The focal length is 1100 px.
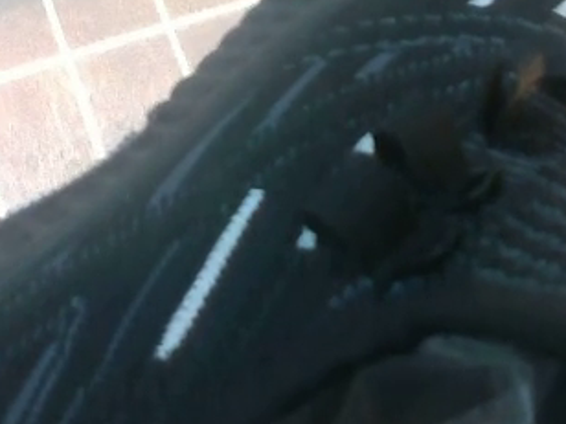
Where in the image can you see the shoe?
(147, 252)

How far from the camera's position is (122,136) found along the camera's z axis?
385 mm

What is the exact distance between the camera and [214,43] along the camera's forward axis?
405mm

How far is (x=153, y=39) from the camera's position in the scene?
1.307ft

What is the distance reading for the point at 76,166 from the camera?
38.4 cm

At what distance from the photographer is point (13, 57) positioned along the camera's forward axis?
0.38m
